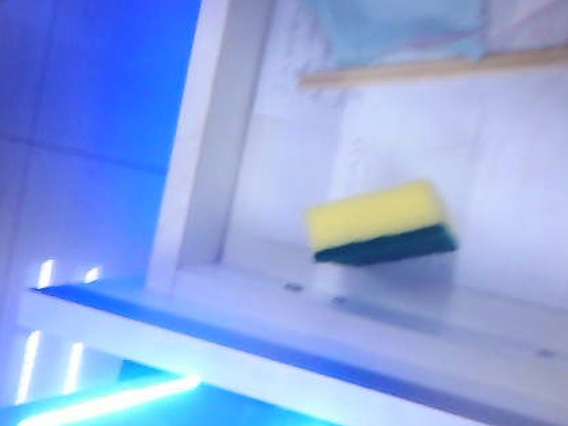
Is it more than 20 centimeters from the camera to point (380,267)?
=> yes
